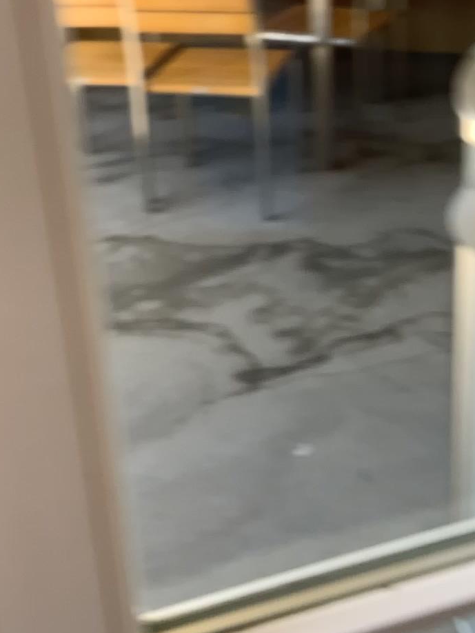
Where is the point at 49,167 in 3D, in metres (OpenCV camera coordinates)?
(-0.09, -0.07, 0.55)

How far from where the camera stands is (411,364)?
2.92 m

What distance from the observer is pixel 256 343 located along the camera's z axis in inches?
120

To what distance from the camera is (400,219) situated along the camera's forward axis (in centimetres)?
370

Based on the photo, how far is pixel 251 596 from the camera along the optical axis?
0.80m

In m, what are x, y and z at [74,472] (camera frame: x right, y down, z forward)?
(-0.09, 0.09, 0.64)

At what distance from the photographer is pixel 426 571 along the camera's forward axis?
32.5 inches

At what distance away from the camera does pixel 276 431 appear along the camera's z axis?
8.73ft

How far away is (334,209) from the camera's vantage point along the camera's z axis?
374 centimetres

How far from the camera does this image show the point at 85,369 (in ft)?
2.05

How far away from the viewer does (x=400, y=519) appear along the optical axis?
139cm
